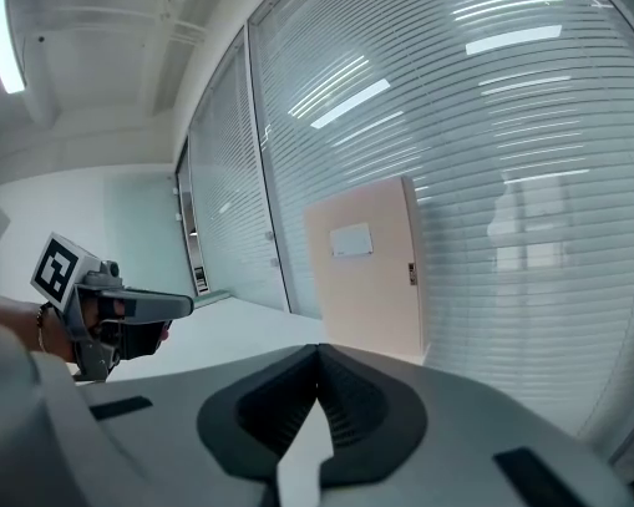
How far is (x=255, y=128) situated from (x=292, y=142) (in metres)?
0.218

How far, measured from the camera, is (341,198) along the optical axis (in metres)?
0.351

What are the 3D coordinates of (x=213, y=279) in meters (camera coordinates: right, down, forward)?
(-0.751, 0.194, 1.266)

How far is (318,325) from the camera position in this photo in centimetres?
54.2

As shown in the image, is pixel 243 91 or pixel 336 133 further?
pixel 243 91

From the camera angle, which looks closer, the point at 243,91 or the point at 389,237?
the point at 389,237

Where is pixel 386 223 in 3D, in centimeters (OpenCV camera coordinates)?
(11.5, -4.9, 29.8)

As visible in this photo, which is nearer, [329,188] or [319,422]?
[319,422]

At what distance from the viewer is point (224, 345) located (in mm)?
482

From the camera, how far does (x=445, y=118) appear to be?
26.9 cm

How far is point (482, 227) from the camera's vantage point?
27.3 cm

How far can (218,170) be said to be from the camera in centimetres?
94.0

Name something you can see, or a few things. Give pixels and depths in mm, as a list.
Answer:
- board [368,263]: 336 mm

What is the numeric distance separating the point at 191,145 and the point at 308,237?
1649mm

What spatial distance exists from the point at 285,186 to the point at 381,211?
394 mm

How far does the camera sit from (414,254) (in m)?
0.279

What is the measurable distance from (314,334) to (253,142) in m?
0.713

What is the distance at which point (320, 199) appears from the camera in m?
0.516
